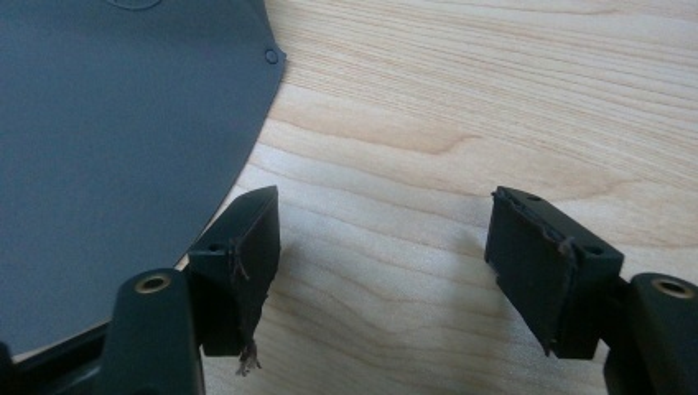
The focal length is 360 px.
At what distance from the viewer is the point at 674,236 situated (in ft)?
0.40

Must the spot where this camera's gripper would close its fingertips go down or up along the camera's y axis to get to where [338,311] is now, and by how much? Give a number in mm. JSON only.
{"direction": "down", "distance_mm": 31}

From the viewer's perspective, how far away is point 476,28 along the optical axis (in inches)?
6.43

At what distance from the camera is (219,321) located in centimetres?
7.3

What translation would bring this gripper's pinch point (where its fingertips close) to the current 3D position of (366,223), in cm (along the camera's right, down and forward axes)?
(-0.2, 0.1, 2.2)

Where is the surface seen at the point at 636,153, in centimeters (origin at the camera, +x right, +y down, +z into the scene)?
(11.0, -1.7, 13.5)

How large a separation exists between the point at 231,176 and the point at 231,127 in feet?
0.07

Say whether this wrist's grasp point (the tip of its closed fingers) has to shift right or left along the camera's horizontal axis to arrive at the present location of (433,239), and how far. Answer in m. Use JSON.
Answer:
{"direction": "right", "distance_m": 0.022}

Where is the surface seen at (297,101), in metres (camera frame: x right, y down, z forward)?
(-0.022, -0.043, 0.159)

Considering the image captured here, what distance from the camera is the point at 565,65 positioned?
0.503ft

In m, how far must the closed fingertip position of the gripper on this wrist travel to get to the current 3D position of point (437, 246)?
0.03

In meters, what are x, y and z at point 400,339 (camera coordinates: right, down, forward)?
(0.018, 0.047, 0.119)

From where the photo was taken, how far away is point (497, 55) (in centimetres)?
15.7

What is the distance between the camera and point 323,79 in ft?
0.53

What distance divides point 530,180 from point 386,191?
55mm

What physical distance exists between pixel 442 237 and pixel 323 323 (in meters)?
0.05

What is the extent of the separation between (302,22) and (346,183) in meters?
0.09

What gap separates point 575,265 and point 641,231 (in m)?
0.08

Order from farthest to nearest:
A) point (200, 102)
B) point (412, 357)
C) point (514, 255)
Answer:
point (200, 102), point (412, 357), point (514, 255)

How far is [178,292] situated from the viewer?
0.06m

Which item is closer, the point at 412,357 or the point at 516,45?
the point at 412,357

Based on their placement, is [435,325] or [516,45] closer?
[435,325]

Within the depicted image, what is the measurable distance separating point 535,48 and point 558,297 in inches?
5.07

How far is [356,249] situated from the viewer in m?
0.13

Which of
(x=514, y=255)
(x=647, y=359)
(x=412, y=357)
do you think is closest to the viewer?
(x=647, y=359)

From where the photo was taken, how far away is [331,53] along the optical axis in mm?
167

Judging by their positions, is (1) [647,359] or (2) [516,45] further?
(2) [516,45]
